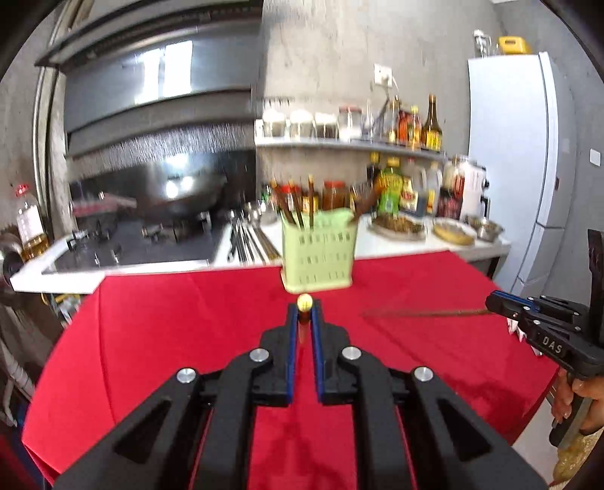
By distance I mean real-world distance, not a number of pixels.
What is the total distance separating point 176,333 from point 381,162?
938 mm

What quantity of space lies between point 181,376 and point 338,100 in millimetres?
978

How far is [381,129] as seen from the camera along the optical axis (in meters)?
0.761

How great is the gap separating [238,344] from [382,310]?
0.256 m

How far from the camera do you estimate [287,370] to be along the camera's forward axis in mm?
74

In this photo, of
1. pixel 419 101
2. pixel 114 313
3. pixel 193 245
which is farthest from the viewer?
pixel 419 101

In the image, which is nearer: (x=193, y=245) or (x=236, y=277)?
(x=236, y=277)

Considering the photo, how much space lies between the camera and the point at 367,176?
90.8 cm

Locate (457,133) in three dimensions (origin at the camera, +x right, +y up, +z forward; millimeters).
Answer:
(811, 629, 889)

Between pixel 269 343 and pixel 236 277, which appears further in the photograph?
pixel 236 277

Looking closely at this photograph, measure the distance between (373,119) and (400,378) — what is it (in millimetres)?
899

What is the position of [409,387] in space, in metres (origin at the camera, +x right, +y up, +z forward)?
(0.037, -0.045, 0.064)

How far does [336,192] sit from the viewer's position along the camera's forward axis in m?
0.858

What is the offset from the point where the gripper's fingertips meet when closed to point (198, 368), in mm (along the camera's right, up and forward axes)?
(-144, -125, 144)

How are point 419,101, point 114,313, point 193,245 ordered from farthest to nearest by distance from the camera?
1. point 419,101
2. point 193,245
3. point 114,313

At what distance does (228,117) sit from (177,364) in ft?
2.567

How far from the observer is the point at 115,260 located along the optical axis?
514mm

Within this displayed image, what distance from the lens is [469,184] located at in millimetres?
785

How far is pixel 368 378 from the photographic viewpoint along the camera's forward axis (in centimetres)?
6.5

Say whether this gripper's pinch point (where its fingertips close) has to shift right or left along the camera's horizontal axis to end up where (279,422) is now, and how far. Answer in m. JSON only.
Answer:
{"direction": "left", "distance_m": 0.025}

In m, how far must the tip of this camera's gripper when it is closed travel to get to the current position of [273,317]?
0.265

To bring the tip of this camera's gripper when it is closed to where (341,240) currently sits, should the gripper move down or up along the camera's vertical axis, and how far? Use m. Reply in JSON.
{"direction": "up", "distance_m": 0.060}

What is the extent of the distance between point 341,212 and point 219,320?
31.7 cm

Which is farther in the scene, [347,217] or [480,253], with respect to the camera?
[480,253]

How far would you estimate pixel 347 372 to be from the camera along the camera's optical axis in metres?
0.072

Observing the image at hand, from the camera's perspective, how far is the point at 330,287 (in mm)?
463

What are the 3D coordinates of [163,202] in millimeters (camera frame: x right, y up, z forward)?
(-342, 128, 496)
